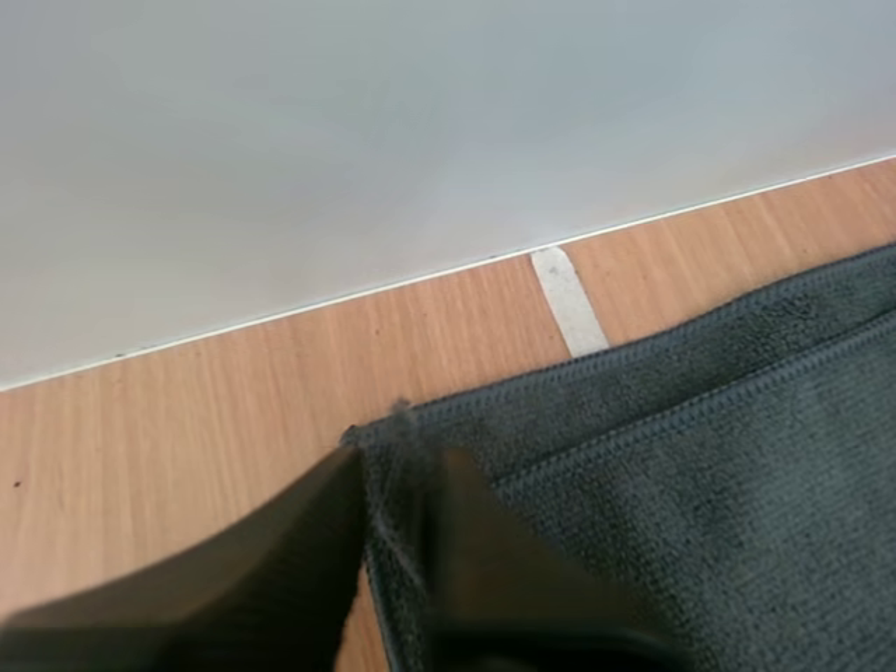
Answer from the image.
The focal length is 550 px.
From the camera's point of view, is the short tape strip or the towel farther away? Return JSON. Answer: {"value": "short tape strip"}
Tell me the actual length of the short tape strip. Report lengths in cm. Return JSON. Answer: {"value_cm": 3.4}
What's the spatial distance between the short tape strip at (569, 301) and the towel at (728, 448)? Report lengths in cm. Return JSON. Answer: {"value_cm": 5.7}
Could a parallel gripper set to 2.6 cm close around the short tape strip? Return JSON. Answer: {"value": true}
